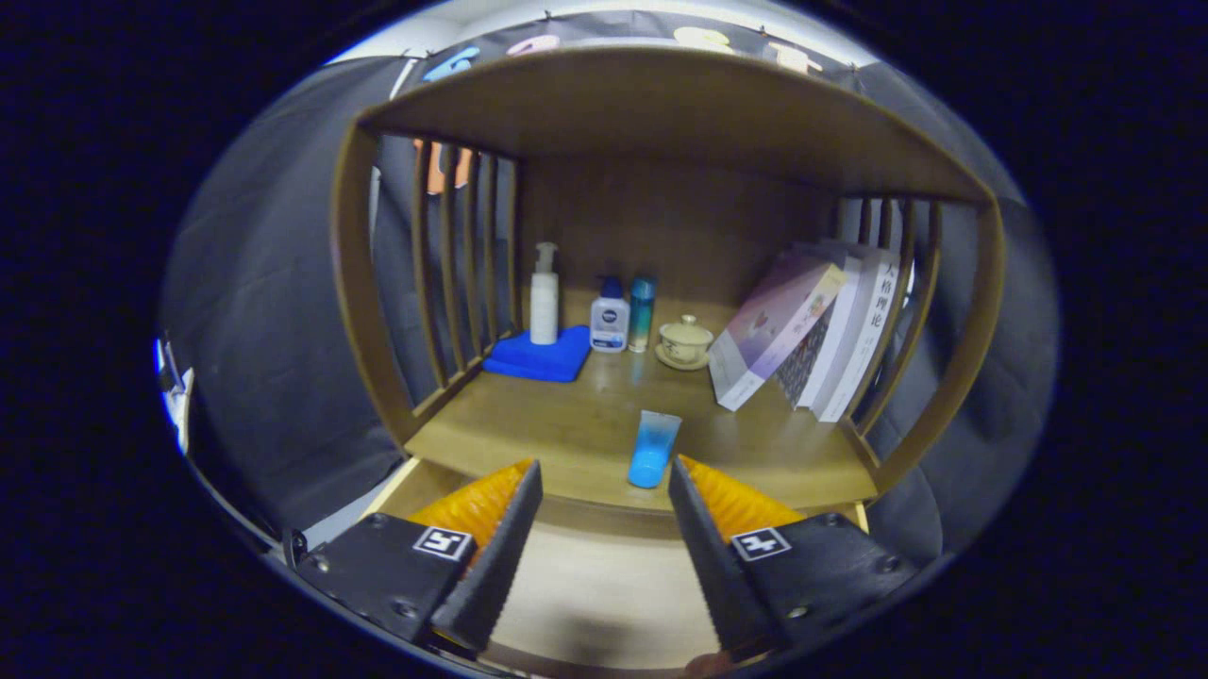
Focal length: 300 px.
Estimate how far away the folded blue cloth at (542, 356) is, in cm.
45.6
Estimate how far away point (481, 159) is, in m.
0.301
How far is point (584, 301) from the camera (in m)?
0.515
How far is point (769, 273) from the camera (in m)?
0.426
